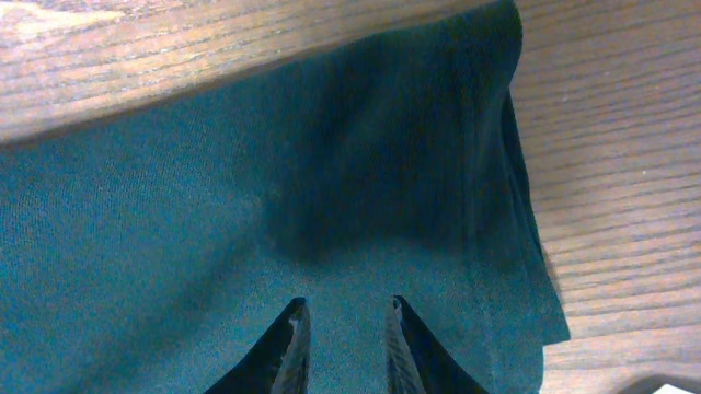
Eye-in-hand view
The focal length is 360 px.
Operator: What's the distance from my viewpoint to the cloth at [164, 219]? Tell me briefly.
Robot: Along the camera's viewing axis, the cloth at [164, 219] is 13.9 centimetres out.
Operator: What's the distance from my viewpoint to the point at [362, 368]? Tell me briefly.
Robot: Along the camera's viewing axis, the point at [362, 368] is 14.3 centimetres out.
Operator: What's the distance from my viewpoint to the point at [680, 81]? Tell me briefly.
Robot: Along the camera's viewing axis, the point at [680, 81] is 12.3 centimetres out.
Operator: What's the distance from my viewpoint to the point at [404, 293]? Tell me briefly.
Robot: Along the camera's viewing axis, the point at [404, 293] is 13.8 centimetres out.
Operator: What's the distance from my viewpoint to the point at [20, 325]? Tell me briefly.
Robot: Along the camera's viewing axis, the point at [20, 325] is 15.2 centimetres out.
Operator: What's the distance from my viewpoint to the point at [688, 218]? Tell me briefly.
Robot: Along the camera's viewing axis, the point at [688, 218] is 13.1 centimetres out.
